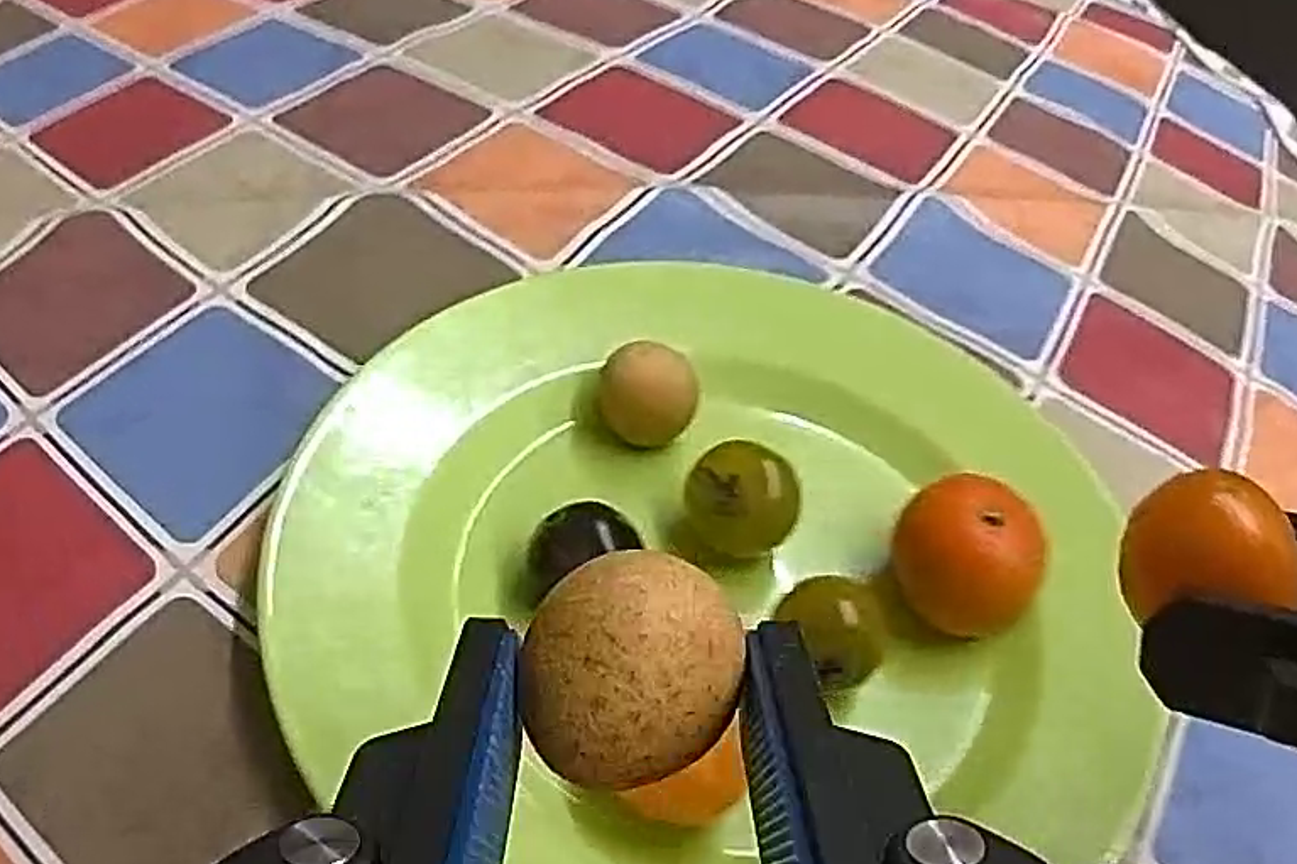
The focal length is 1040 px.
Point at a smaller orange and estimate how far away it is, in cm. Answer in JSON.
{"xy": [964, 553], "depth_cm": 23.2}
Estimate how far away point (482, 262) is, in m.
0.34
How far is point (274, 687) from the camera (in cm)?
19.8
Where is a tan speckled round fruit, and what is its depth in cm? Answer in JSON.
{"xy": [636, 645], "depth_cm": 10.6}
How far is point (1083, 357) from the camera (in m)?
0.35
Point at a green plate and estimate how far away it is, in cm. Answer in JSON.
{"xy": [420, 486], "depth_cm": 25.0}
